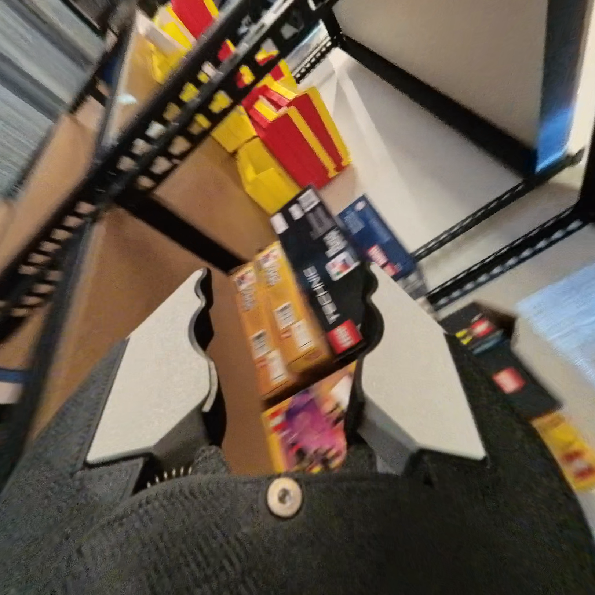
Quick check: how far is the yellow flat boxes located at (280,328) from the point at (571,25)? 56.8 centimeters.
For this image, determine the depth of the black flat box located at (322,278). 39.1 centimeters.
How far do you reckon the point at (282,175) is from the black flat box located at (322,278)? 73.3 centimeters.
